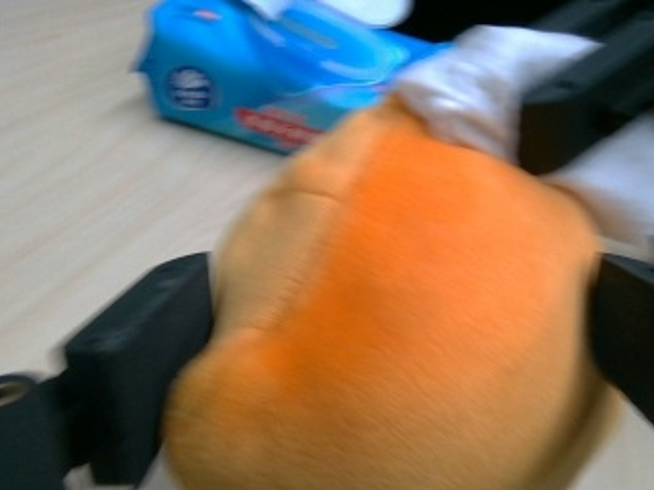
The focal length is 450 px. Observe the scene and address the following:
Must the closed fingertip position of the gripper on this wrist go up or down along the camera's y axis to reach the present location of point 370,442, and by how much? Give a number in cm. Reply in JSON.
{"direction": "down", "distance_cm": 2.5}

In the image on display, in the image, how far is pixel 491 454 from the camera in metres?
0.078

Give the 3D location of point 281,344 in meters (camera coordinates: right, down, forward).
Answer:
(-0.007, 0.015, 0.070)

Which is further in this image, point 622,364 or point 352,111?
point 352,111

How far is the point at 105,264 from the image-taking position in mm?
217

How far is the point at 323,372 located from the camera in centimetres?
7.4

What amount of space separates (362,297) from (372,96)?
0.210m

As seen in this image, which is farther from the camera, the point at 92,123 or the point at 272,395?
the point at 92,123

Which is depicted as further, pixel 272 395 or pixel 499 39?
pixel 499 39

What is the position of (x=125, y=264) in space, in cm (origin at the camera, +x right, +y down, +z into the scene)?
(-9.5, 0.9, 21.9)

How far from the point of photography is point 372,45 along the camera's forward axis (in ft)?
1.018

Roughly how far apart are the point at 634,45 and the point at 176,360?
10.9cm

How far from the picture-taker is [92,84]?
0.330m

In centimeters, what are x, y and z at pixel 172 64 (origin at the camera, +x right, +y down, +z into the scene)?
(-9.3, -11.0, 27.6)

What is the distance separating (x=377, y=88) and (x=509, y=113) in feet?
0.635

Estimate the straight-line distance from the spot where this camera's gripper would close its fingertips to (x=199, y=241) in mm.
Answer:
150

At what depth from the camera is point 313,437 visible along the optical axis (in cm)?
7.2

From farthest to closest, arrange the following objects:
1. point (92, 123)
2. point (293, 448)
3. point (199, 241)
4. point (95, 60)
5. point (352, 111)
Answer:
point (95, 60)
point (92, 123)
point (352, 111)
point (199, 241)
point (293, 448)

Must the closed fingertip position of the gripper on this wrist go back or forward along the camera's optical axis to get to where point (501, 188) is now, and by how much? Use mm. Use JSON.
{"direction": "back", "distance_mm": 18}

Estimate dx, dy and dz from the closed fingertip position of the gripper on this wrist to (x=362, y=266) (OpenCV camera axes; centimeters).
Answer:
(-1.2, -0.3, -2.9)

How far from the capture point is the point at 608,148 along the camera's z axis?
10.6 cm

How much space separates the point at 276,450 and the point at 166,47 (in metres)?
0.270

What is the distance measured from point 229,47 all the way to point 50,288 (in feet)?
0.533

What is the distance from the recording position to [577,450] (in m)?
0.082

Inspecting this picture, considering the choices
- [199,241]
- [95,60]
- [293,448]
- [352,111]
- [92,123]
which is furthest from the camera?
[95,60]

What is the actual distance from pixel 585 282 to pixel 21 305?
21.3 cm

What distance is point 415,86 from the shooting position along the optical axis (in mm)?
97
